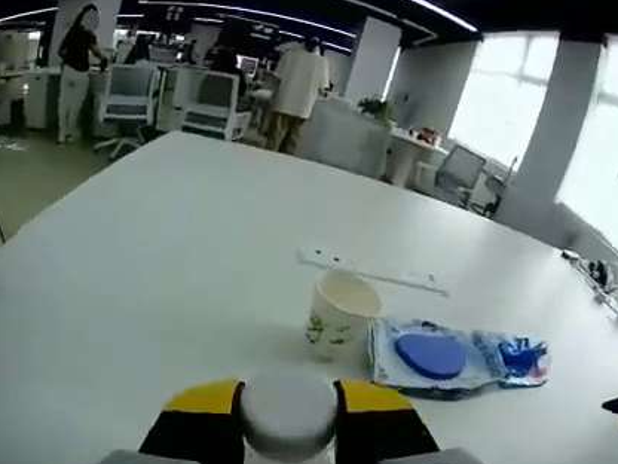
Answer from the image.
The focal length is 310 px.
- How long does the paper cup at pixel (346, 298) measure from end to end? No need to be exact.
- approximately 10 cm
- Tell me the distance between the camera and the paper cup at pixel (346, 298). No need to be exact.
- approximately 33 cm
